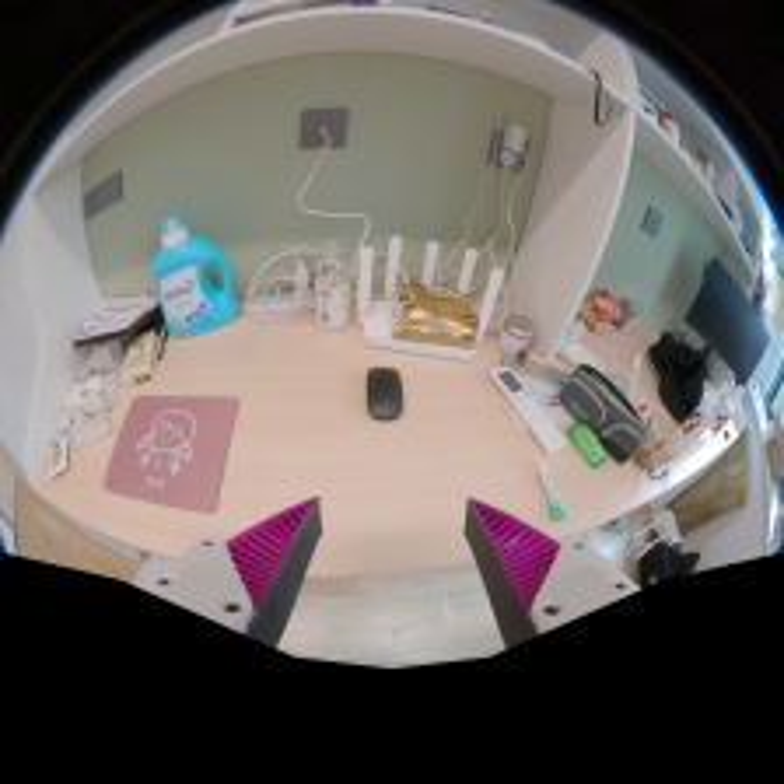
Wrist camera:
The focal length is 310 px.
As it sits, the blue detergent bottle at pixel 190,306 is 10 in tall.
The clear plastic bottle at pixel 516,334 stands 3 in high.
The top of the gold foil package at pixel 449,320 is 5 in above the work surface.
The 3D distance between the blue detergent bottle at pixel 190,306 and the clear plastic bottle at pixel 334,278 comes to 13 in.
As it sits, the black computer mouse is 1 in tall.
